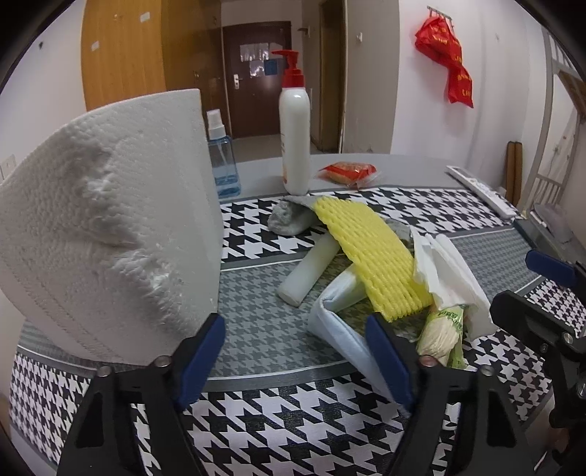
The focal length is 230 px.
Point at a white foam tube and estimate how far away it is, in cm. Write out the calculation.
Position in the image: (311, 271)
Endpoints: (299, 262), (319, 277)
Span in pixels = √((319 - 299)² + (277 - 262)²) = 25 px
Actual span ≈ 2.2 cm
Distance from the camera = focal length × actual span / span in pixels = 230 × 2.2 / 25 = 20.2 cm
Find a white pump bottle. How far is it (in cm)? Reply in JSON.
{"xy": [295, 136], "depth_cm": 24.4}
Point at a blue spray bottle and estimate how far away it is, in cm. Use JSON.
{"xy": [223, 165], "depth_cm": 28.5}
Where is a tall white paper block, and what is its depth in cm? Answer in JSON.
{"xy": [110, 227], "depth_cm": 5.8}
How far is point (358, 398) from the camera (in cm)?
12.2
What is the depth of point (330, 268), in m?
0.21
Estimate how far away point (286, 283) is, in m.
0.18
